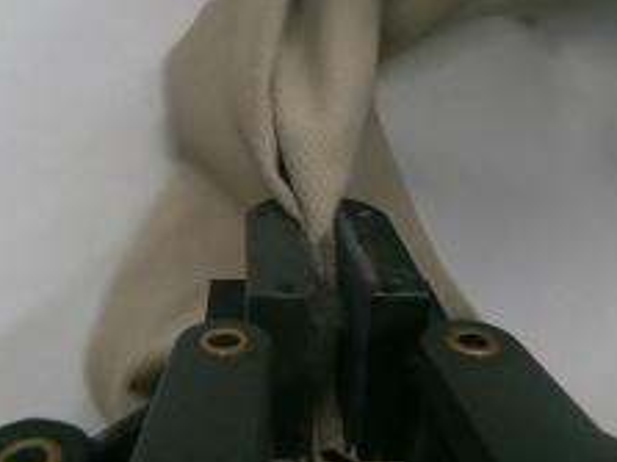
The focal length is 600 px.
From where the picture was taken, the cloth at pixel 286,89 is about 11 cm away.
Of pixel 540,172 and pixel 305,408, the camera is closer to pixel 305,408.
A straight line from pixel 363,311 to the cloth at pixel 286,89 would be 5 cm long.
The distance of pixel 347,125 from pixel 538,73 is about 14 cm.
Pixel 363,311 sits 8 cm from the camera.
